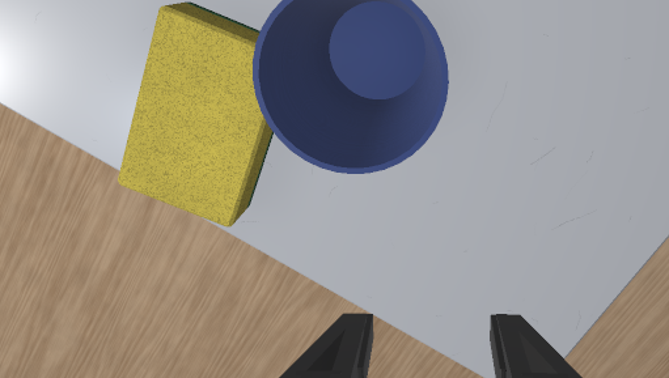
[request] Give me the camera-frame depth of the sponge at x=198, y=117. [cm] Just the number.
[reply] 38.8
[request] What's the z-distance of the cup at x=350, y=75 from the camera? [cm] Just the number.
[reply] 39.4
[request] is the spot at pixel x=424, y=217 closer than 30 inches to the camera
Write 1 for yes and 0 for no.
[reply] 1
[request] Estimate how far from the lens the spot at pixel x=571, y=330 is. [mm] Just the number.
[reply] 427
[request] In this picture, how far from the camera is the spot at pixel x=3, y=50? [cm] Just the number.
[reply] 43.8
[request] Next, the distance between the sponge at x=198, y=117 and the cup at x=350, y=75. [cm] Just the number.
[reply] 9.2
